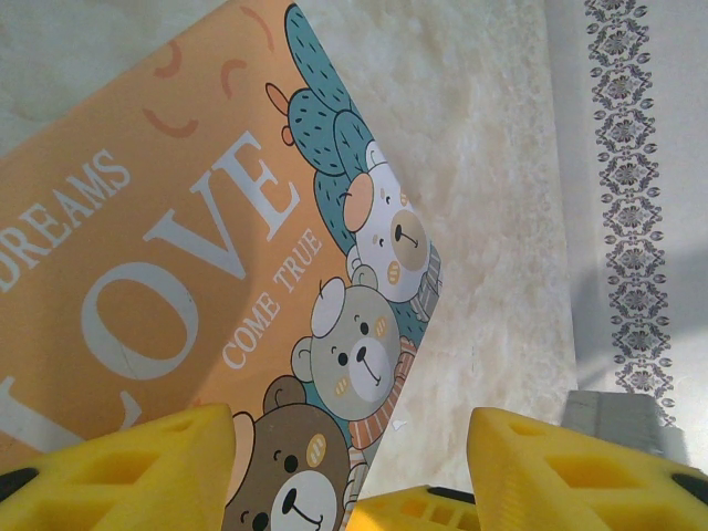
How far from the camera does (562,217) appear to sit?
59.8 cm

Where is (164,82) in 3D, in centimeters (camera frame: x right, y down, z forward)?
(-4.1, -4.2, 9.6)

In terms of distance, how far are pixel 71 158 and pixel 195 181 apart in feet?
0.084

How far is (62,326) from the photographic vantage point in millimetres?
79

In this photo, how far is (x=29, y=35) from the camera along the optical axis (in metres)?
0.139

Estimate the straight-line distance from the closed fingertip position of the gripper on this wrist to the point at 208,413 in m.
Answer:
0.030

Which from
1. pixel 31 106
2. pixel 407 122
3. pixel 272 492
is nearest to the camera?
pixel 272 492

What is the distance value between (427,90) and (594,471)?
31.1 cm

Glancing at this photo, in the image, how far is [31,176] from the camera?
0.077 metres

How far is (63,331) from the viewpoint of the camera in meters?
0.079

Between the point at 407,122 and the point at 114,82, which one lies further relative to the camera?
the point at 407,122

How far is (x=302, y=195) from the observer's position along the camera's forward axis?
0.414 ft

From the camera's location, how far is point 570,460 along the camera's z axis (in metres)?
0.071

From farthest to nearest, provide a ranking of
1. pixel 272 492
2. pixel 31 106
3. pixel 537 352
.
pixel 537 352, pixel 31 106, pixel 272 492

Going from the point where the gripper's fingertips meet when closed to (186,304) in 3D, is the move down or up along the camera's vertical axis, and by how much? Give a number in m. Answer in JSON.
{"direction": "up", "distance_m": 0.026}

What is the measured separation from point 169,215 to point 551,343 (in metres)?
0.536

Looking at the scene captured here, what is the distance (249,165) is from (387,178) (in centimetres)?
6.1

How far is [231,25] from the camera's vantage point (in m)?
0.111

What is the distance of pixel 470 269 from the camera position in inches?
14.71

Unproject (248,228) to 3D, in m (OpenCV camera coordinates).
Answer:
(-0.025, -0.010, 0.111)

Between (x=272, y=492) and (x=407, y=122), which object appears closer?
(x=272, y=492)

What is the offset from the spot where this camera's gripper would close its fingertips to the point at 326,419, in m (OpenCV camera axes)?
(-0.007, 0.011, 0.036)

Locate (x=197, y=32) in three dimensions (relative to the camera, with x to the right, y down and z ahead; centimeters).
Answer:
(-3.6, -5.7, 10.3)

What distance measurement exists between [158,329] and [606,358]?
2.350ft

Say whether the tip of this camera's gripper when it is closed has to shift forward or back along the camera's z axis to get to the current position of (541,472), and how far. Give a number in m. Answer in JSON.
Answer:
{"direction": "back", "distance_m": 0.029}

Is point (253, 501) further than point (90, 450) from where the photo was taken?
Yes

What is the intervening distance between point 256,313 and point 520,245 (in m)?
0.414
